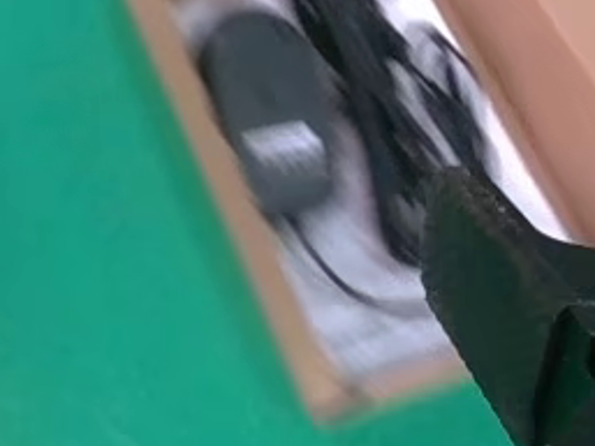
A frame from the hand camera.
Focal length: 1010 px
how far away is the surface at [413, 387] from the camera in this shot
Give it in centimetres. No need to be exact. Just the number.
49
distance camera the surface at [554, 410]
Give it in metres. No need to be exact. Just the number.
0.13
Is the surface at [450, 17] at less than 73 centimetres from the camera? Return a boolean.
True
